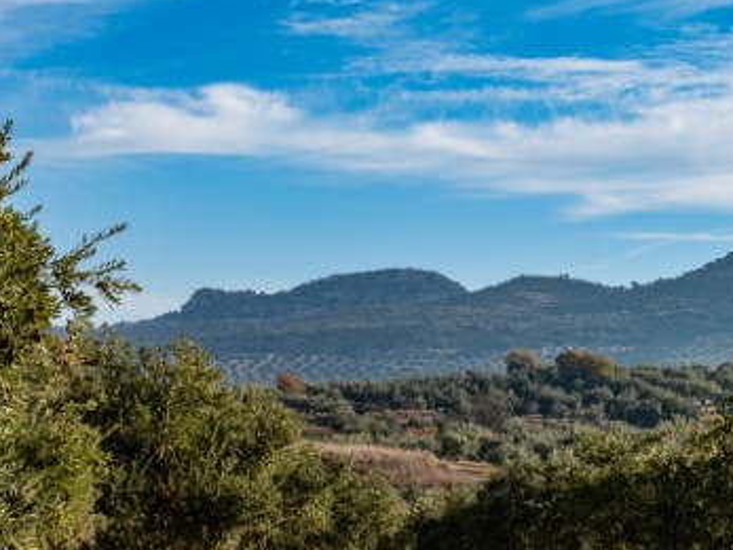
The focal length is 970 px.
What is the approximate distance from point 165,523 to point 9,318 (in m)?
36.8

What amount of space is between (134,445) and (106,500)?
3407mm

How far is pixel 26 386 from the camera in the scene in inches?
714

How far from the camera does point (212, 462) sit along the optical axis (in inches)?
2047

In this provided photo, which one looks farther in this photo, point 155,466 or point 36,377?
point 155,466

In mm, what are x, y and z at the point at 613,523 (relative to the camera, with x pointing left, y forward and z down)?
(-17632, 67132, 17808)

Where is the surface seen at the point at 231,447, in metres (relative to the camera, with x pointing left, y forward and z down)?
(7.41, 56.26, 9.75)

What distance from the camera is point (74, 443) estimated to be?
125ft

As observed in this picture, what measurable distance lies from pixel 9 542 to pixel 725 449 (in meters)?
49.6

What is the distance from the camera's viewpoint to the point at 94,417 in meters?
53.6

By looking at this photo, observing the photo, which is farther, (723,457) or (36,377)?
(723,457)

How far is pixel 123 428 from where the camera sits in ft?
170

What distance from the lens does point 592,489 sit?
68.4m

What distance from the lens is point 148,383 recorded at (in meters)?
54.3

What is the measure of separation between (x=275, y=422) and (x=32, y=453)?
27.5 meters

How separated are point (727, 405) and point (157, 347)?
35.1 m

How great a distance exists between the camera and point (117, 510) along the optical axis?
50.2 metres

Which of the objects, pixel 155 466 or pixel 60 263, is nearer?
pixel 60 263

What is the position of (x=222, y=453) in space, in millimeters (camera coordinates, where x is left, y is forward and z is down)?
(7650, 54685, 9809)

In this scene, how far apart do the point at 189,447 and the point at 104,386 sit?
6.15 m

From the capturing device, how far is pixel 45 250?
18765 millimetres
